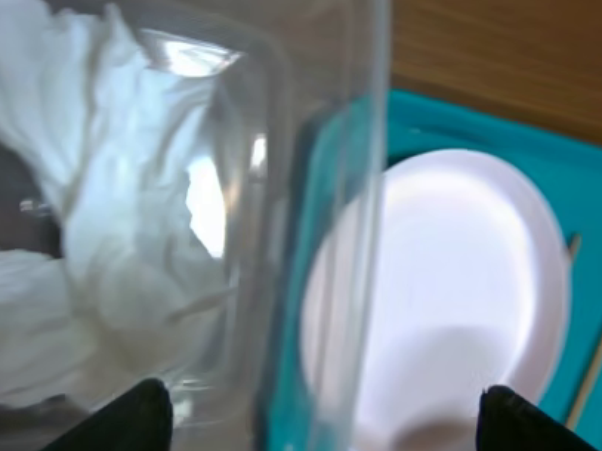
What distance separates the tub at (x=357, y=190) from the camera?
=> Looks like 24.1 cm.
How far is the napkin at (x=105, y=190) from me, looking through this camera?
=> Maybe 18.9 cm.
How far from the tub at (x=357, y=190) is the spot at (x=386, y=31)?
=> Around 9.4 cm, point to point.
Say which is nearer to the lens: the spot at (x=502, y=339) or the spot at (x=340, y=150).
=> It looks like the spot at (x=340, y=150) is nearer.
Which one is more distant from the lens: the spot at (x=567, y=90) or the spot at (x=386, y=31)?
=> The farther one is the spot at (x=567, y=90).
